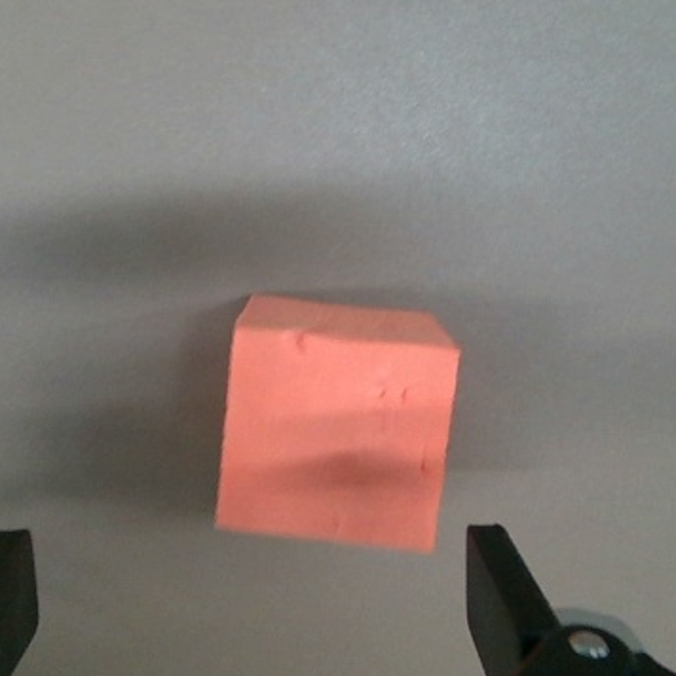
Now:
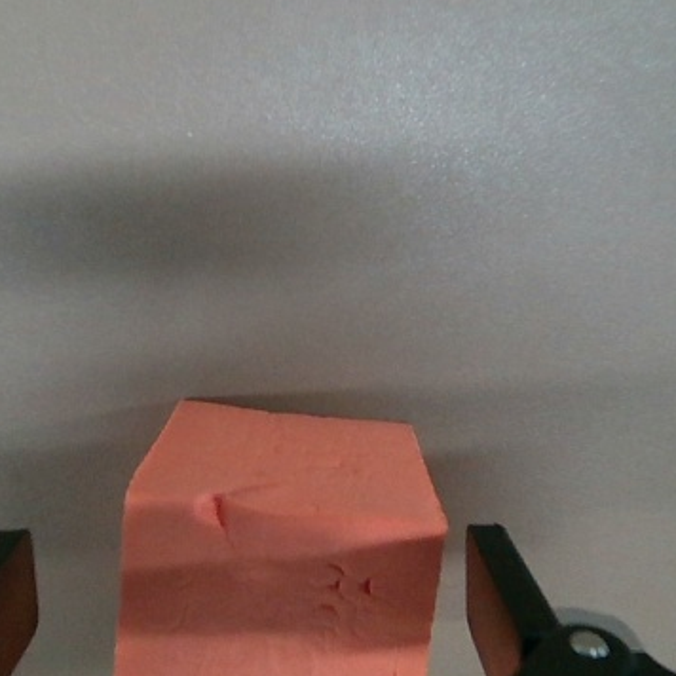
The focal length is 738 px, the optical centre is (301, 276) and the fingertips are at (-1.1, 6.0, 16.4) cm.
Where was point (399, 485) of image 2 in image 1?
[424, 339]
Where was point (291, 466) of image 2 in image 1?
[344, 327]
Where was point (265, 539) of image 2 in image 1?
[332, 359]
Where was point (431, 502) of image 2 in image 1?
[450, 341]
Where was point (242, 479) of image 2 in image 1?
[312, 327]
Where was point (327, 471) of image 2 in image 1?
[371, 328]
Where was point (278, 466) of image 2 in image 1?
[334, 326]
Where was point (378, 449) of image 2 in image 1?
[408, 319]
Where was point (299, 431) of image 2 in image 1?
[345, 314]
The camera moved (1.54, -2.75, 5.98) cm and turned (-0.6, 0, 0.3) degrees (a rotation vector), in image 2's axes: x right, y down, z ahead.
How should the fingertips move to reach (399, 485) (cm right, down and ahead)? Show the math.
Match in image 1: (424, 339)
Lens distortion: small
Corrected for the turn = (424, 339) rotated by (0.6, 0, -0.3) degrees = (424, 331)
Shift in y = 331 - 485 = -154 px
Pixels from centre = 331 - 276 = 55 px
Depth = (focal length × move down - pixels from centre × move ahead) / shift = (738 × (-2.75) - 55 × 5.98) / (-154) = (-2029.5 - 328.9) / (-154) = -2358.4 / (-154) = 15.3 cm
Right of the camera = (x - centre x) × depth / focal length = (399 - 301) × 15.3 / 738 = 2.0 cm
Down from the camera = (y - centre y) × depth / focal length = (485 - 276) × 15.3 / 738 = 4.3 cm
From the fingertips = (right, down, depth) - fingertips = (2.0, 4.3, 15.3) - (-1.1, 6.0, 16.4) = (3.1, -1.7, -1.1) cm
Between the fingers? maybe
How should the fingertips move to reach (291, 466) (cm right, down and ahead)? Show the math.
Match in image 1: (344, 327)
Lens distortion: small
Corrected for the turn = (344, 327) rotated by (0.6, 0, -0.3) degrees = (344, 319)
Shift in y = 319 - 466 = -147 px
Pixels from centre = 319 - 276 = 43 px
Depth = (focal length × move down - pixels from centre × move ahead) / shift = (738 × (-2.75) - 43 × 5.98) / (-147) = (-2029.5 - 257.14) / (-147) = -2286.64 / (-147) = 15.6 cm
Right of the camera = (x - centre x) × depth / focal length = (291 - 301) × 15.6 / 738 = -0.2 cm
Down from the camera = (y - centre y) × depth / focal length = (466 - 276) × 15.6 / 738 = 4.0 cm
From the fingertips = (right, down, depth) - fingertips = (-0.2, 4.0, 15.6) - (-1.1, 6.0, 16.4) = (0.9, -2.0, -0.8) cm
Between the fingers? no
